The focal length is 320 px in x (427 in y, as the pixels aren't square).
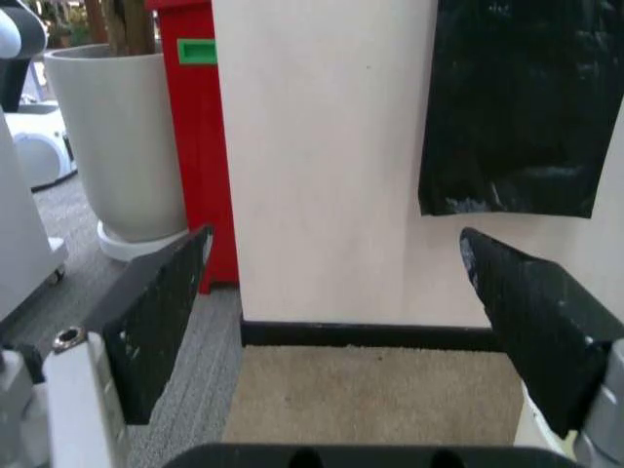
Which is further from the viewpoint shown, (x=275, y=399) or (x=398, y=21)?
(x=275, y=399)

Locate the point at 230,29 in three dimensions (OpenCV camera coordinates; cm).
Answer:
(-14.2, -26.6, 55.2)

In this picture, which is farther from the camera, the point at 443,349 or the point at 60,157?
the point at 60,157

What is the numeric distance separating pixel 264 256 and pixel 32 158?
4.589 ft

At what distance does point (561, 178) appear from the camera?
0.56m

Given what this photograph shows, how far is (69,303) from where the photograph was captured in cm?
89.2

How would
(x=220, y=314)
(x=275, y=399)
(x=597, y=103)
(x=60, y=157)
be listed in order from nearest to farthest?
(x=597, y=103) → (x=275, y=399) → (x=220, y=314) → (x=60, y=157)

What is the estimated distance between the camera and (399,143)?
607 mm

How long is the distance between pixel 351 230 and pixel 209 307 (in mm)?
462

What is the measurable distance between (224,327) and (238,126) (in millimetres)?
424

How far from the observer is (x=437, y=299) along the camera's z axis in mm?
733

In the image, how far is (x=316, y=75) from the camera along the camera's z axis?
57.2cm

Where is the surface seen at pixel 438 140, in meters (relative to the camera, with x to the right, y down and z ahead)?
(0.215, -0.116, 0.534)

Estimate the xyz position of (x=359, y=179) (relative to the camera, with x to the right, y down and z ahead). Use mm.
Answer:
(97, -79, 637)

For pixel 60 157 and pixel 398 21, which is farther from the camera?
pixel 60 157

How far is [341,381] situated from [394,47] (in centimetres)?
52.6

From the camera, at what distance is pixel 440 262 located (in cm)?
69.6

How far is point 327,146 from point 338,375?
1.276ft

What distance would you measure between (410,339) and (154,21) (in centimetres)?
94.3

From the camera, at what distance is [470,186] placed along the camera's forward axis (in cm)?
56.7

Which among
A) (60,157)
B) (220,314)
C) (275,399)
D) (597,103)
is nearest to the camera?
(597,103)

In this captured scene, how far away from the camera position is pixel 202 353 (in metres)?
0.78

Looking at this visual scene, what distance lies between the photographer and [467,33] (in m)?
0.49
